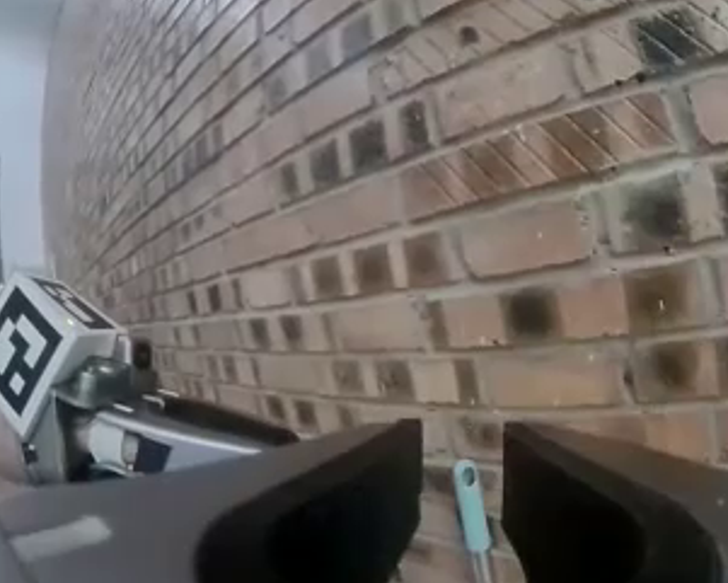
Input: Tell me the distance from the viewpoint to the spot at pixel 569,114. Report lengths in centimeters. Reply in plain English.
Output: Maybe 21.8 centimeters.
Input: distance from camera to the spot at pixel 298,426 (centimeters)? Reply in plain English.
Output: Its depth is about 53.8 centimeters.
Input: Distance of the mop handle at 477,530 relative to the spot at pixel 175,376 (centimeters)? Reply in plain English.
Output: approx 76.8 centimeters
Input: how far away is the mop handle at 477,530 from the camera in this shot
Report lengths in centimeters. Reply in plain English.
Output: Approximately 36.1 centimeters.
